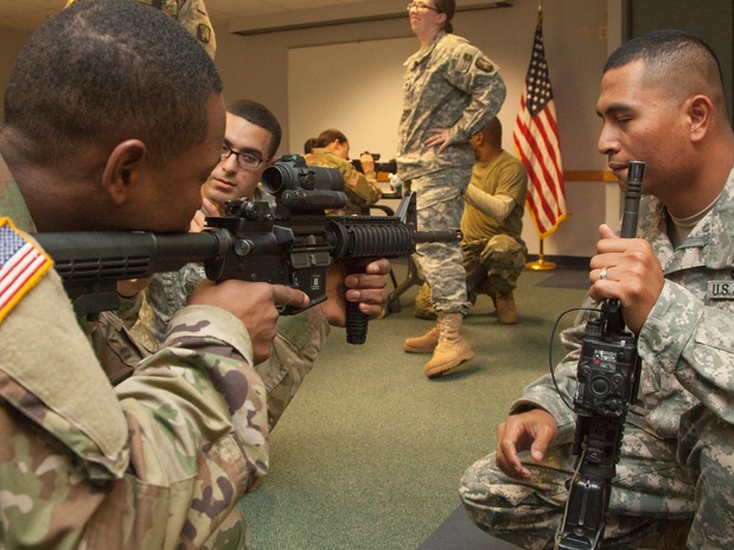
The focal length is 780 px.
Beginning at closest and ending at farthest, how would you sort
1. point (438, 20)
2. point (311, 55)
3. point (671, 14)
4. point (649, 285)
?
point (649, 285)
point (438, 20)
point (671, 14)
point (311, 55)

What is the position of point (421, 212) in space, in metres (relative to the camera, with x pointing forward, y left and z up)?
(4.41, -0.30, 0.35)

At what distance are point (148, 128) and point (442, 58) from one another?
3509 mm

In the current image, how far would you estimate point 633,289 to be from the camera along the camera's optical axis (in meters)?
1.40

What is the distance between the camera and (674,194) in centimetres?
179

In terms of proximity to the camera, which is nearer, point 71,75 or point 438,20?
point 71,75

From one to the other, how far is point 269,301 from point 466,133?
3.33m

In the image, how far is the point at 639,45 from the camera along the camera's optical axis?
5.82ft

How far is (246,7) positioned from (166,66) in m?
8.72

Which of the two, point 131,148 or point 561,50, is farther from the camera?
point 561,50

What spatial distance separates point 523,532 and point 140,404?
127cm

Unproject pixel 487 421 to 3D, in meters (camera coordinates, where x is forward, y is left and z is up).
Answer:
(3.27, -0.50, -0.60)

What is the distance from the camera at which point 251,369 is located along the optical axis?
0.94 meters

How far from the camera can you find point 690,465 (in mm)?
1622

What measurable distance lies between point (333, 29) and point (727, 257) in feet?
27.7

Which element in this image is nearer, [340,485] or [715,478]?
[715,478]

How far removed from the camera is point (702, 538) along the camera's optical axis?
155 cm

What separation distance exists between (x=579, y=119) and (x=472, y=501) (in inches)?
280

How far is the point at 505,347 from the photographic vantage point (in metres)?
4.58

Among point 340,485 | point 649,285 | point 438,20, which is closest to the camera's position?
point 649,285

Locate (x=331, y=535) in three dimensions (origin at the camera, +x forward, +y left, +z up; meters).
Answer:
(2.26, 0.10, -0.74)

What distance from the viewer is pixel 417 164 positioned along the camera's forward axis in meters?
4.38

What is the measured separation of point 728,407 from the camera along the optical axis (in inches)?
55.6
